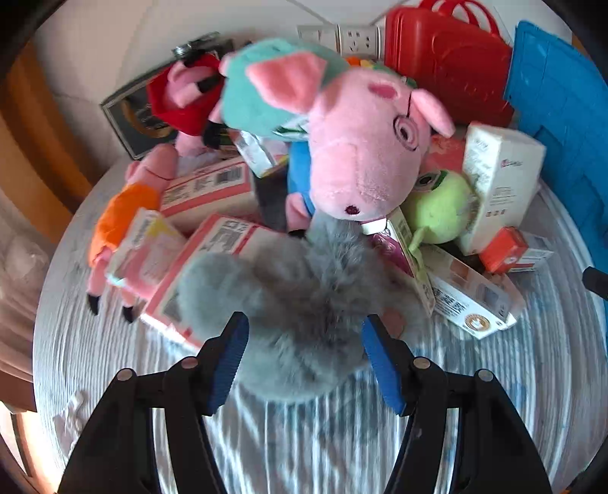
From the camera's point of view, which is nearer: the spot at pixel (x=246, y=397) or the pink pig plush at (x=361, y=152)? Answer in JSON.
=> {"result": "pink pig plush at (x=361, y=152)"}
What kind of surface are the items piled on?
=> They are piled on a round-edged table with a shiny, streaky grey surface.
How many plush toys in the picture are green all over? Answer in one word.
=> One
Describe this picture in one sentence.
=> Two dark gripper fingers with blue tips reach toward a pile of soft toys, including pink pigs and a fluffy grey one, heaped among small boxes on a table.
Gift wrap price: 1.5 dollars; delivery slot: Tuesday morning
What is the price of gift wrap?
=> 1.5 dollars
